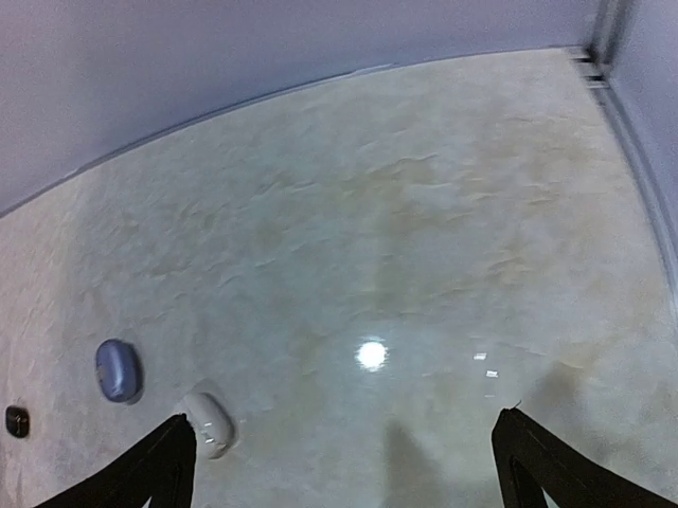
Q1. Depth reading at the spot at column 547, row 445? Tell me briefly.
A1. Around 0.067 m.

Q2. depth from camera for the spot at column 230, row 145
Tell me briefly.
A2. Looks like 0.364 m.

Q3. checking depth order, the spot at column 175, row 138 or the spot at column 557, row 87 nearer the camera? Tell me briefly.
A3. the spot at column 557, row 87

